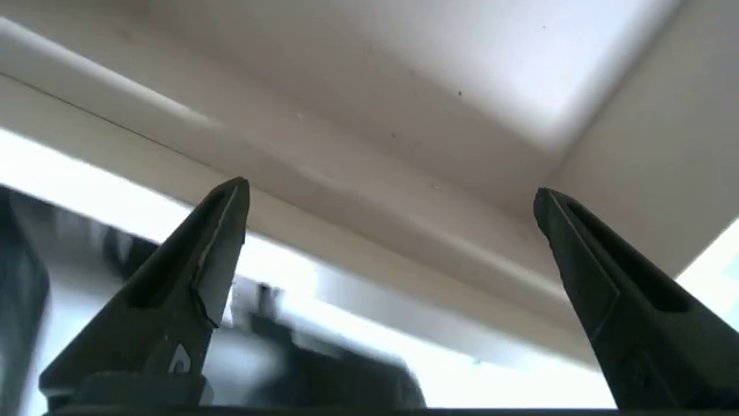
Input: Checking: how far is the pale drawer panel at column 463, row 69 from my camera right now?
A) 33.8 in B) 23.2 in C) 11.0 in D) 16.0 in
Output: C
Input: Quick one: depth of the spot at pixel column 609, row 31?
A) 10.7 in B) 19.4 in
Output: A
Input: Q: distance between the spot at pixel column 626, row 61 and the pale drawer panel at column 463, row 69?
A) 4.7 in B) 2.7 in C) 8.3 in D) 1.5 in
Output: A
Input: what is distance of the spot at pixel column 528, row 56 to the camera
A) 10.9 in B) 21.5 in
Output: A
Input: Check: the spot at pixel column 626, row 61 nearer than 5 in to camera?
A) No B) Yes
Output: A
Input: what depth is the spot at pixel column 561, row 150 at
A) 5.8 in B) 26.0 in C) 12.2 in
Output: C
